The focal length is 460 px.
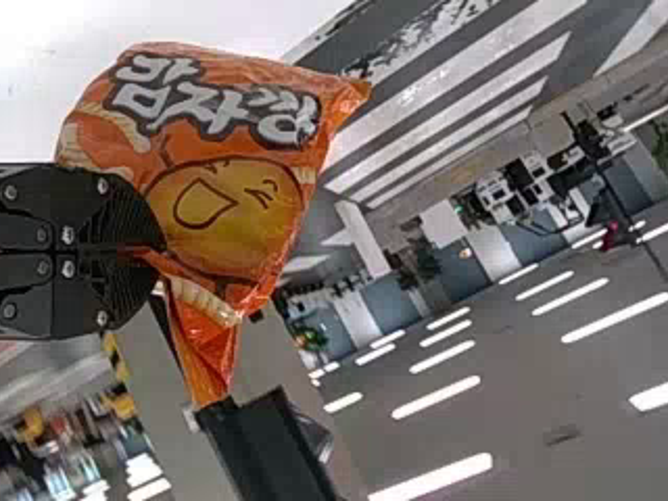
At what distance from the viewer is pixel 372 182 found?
4.900m

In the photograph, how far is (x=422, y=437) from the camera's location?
5079 mm

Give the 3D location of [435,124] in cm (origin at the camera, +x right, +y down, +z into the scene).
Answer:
(86.9, -109.8, 400.4)

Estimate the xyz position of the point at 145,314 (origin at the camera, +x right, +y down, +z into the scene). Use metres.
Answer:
(-1.035, 0.349, 2.406)

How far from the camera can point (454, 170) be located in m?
6.748

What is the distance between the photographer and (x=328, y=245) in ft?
24.362

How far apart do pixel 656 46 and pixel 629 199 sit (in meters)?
8.546

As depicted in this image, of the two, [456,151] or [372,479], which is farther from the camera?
[456,151]

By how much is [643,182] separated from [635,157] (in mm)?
711

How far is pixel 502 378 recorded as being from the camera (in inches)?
223.46

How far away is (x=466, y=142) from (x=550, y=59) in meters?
1.534

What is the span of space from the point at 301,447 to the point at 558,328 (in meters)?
6.010

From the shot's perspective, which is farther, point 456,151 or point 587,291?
point 587,291

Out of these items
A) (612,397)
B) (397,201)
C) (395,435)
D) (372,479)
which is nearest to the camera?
(612,397)

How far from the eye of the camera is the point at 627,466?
9.533ft

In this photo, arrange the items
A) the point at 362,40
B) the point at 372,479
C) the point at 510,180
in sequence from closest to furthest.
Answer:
the point at 362,40
the point at 372,479
the point at 510,180

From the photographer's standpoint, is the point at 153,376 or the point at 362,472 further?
the point at 362,472

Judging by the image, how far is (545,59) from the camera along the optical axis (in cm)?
391.4

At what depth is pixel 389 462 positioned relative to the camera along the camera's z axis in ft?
15.742

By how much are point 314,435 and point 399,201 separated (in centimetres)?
544.8

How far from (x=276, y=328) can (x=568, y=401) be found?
286.9cm

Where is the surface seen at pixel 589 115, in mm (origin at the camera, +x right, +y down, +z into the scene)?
(3207, -1701, 5933)

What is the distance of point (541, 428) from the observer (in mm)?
3927
